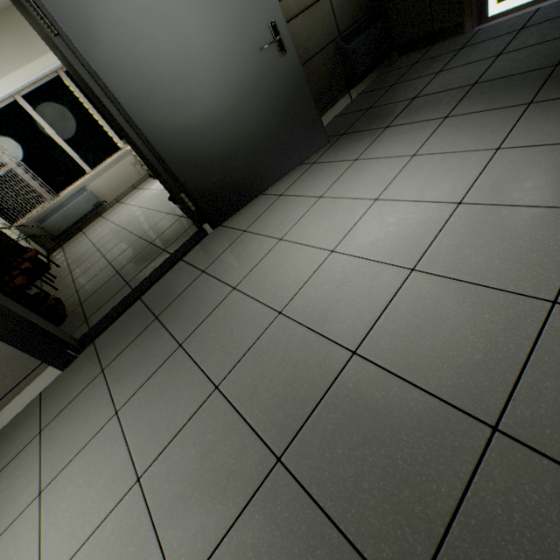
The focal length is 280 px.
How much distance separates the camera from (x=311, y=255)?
177 cm

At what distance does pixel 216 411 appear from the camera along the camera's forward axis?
1.31 m

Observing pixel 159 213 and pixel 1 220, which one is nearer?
pixel 159 213

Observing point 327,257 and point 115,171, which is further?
point 115,171

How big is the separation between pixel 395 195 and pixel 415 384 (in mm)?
1233

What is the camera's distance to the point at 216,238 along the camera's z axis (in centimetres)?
261

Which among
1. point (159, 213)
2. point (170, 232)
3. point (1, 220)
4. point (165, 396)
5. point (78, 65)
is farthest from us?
point (1, 220)

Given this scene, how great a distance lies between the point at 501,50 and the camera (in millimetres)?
2482

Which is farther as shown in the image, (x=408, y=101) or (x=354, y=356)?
(x=408, y=101)

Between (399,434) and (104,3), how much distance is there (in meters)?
2.82

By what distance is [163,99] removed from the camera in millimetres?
2090

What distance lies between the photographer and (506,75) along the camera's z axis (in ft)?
7.06

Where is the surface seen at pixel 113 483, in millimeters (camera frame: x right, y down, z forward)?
(-780, 951, 1310)

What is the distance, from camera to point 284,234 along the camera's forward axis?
2.10 m

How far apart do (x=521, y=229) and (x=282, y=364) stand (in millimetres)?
1208

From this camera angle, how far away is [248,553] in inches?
35.1

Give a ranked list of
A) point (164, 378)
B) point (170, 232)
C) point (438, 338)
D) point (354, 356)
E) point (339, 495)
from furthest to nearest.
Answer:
point (170, 232) → point (164, 378) → point (354, 356) → point (438, 338) → point (339, 495)

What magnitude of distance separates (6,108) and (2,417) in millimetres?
6006

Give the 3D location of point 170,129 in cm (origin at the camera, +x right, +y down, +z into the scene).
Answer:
(-86, -118, 219)

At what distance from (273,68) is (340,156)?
90cm

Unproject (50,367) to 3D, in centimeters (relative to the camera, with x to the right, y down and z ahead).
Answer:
(-181, 69, 221)

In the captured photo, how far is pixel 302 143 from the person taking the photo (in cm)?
271

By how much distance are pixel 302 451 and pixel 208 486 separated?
0.41 meters
